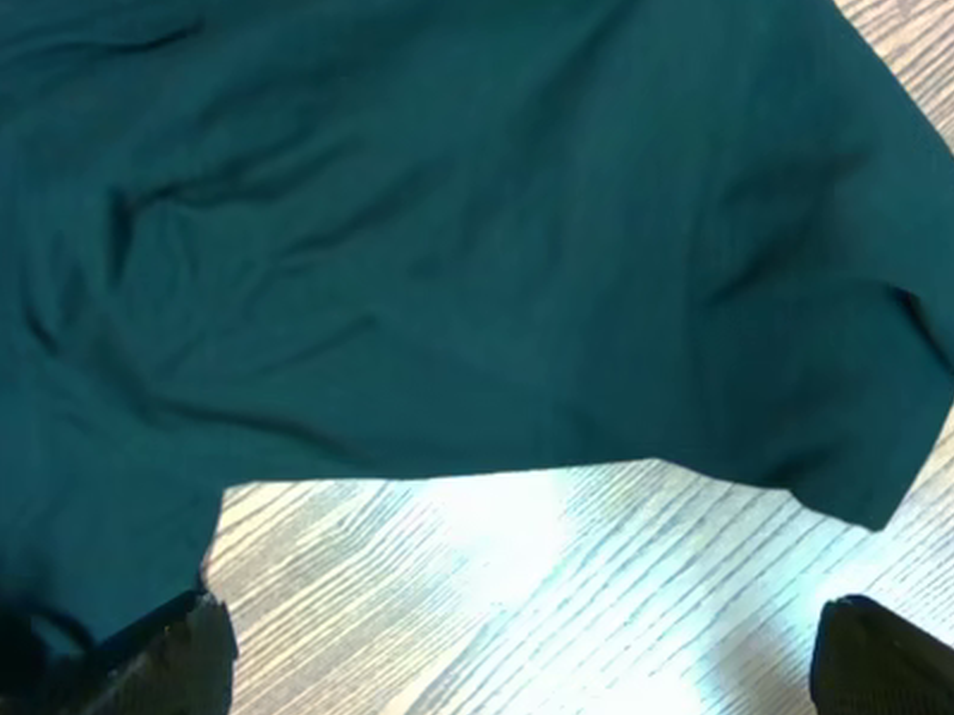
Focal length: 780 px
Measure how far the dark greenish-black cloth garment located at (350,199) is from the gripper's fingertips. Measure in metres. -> 0.337
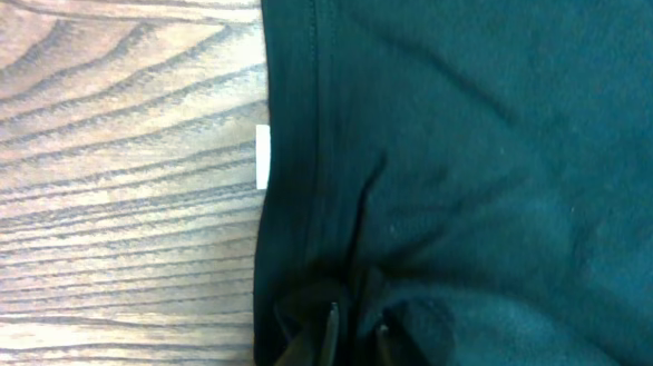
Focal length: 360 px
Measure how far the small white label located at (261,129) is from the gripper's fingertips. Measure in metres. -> 0.089
